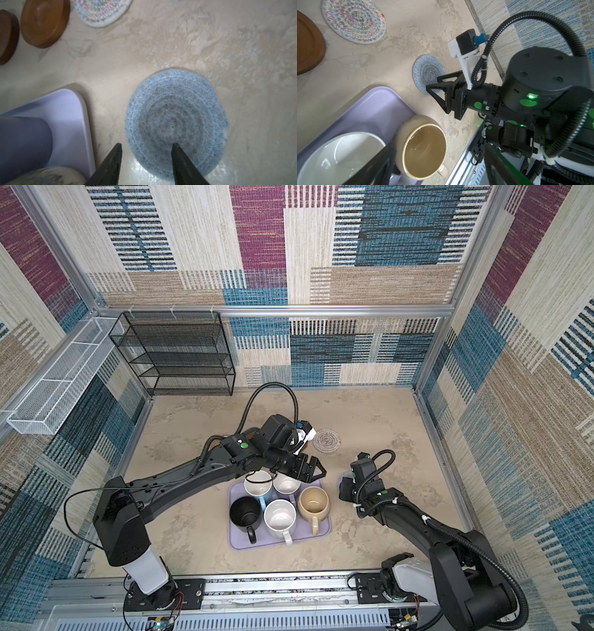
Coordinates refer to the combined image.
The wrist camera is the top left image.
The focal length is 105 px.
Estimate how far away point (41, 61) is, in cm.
18.5
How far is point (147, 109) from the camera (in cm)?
12.1
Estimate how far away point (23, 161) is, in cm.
12.7
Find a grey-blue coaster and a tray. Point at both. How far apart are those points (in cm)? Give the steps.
Grey-blue coaster: at (175, 121), depth ≈ 11.0 cm
Tray: at (64, 109), depth ≈ 15.6 cm
Offset in the image plane ≈ 15.3 cm
Depth offset = 15.6 - 11.0 = 4.6 cm
Straight-line distance = √(offset in the image plane² + depth offset²) = √(15.3² + 4.6²) = 16.0 cm
